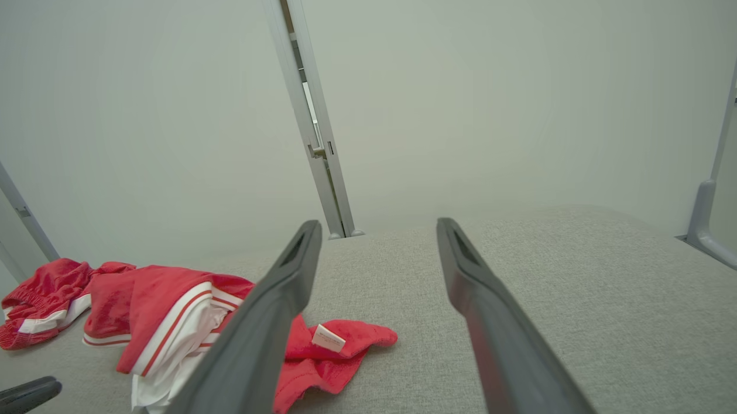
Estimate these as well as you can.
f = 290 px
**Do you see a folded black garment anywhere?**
nope

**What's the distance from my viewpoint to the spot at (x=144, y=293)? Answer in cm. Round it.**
around 28 cm

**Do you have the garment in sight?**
yep

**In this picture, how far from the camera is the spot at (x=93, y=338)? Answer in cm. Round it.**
around 29 cm

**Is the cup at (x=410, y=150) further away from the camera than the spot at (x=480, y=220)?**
not visible

